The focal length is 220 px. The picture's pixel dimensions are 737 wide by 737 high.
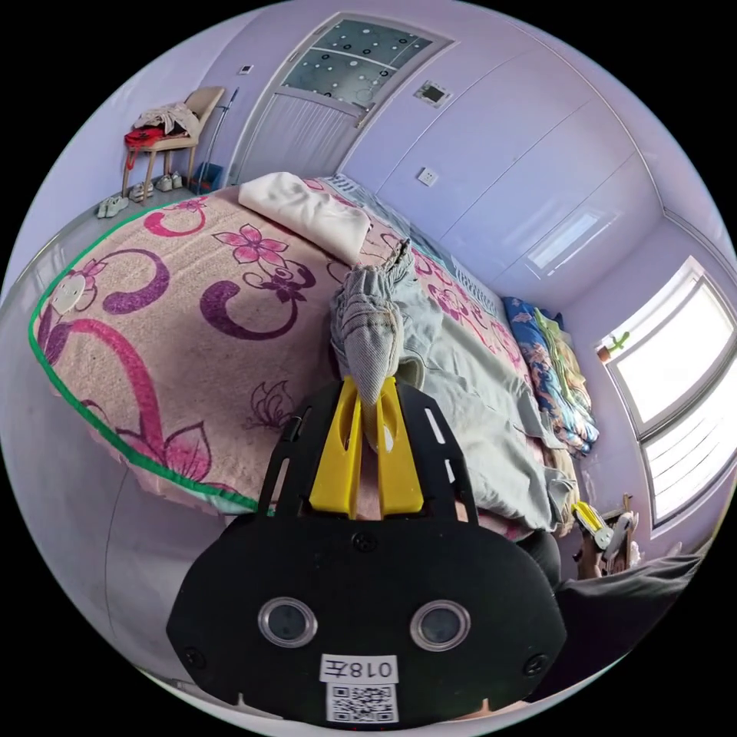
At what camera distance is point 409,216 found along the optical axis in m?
1.473

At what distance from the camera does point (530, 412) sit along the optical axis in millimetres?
759

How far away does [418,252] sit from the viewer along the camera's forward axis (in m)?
1.061

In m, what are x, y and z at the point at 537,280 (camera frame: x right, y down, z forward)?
(1.622, -0.917, 1.616)

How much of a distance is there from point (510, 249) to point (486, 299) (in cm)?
60.0

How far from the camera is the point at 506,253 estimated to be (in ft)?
5.009

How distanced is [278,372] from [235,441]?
0.340 feet

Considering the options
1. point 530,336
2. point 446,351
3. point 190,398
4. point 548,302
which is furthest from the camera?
point 548,302

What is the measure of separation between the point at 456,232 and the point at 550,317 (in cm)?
131.0

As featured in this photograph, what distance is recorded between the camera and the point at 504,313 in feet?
5.375

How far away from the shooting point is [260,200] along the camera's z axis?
39.3cm

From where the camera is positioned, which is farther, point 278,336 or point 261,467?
point 278,336

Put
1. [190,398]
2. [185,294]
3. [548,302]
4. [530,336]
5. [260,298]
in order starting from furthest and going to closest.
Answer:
[548,302]
[530,336]
[260,298]
[185,294]
[190,398]

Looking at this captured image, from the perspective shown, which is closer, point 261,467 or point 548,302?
point 261,467

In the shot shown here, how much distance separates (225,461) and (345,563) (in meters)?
0.226

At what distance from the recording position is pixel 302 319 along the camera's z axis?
34.2cm

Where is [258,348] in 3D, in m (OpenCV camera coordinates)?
(-0.152, -0.036, 0.267)

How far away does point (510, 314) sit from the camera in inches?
62.72

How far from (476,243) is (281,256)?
1.804 metres

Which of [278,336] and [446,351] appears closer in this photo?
[278,336]

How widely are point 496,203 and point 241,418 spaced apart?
2101 millimetres

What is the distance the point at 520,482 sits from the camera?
473 millimetres

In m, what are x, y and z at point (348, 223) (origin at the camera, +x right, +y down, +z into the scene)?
(-0.066, -0.455, 0.553)
